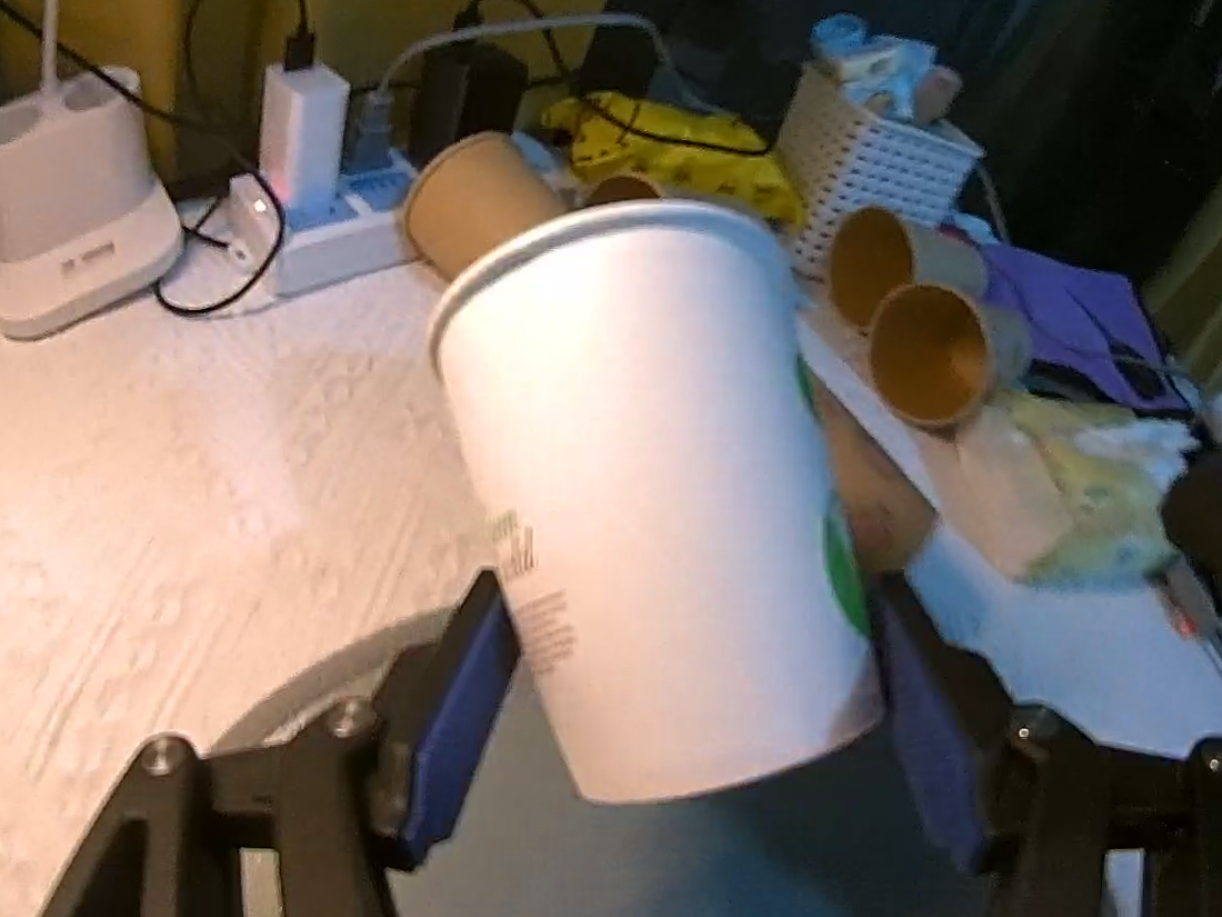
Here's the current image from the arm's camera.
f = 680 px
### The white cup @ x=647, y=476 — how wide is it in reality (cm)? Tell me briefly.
Just about 5 centimetres.

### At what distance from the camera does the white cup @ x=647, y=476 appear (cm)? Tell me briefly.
Roughly 9 centimetres from the viewpoint.

